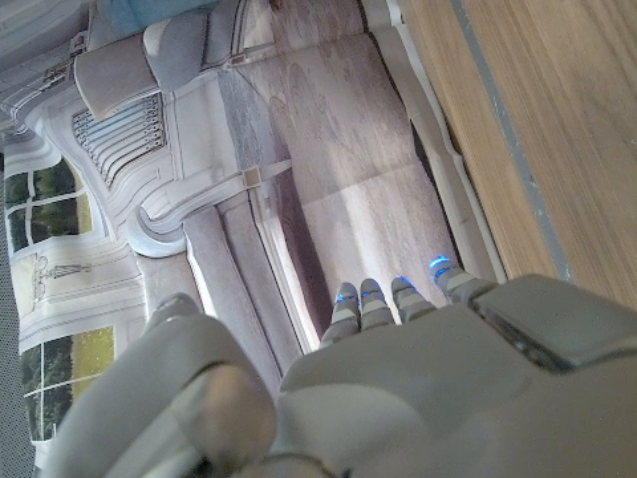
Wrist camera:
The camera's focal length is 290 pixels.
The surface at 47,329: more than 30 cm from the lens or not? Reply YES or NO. YES
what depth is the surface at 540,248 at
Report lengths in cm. 26.1 cm
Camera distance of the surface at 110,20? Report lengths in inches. 25.3 in
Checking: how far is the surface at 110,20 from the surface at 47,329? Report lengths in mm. 582 mm
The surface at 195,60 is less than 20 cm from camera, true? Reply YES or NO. NO
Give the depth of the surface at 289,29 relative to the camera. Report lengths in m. 0.476 m
